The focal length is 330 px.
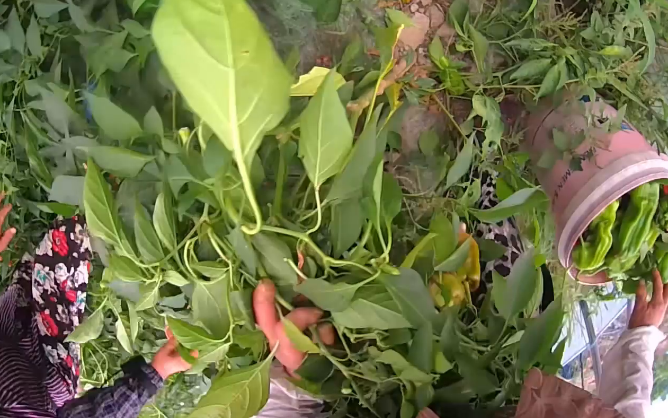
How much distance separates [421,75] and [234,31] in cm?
52.2

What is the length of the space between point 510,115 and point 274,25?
57.3cm

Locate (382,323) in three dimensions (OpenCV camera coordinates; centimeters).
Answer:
(3.9, 9.1, 24.7)

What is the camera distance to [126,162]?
0.909 ft

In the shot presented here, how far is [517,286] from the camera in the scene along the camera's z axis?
26.8 cm

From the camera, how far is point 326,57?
0.598 m

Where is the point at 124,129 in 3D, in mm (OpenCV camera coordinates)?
(-191, -70, 246)

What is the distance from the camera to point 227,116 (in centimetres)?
15.4

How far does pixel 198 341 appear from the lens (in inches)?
10.83

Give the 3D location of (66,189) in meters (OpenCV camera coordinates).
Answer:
(-0.320, -0.018, 0.292)

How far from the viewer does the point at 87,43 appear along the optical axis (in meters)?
0.283

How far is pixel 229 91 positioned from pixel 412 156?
0.680 meters

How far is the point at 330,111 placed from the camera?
231 millimetres

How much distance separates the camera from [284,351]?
29.1 cm

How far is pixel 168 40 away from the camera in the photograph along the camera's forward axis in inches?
5.24
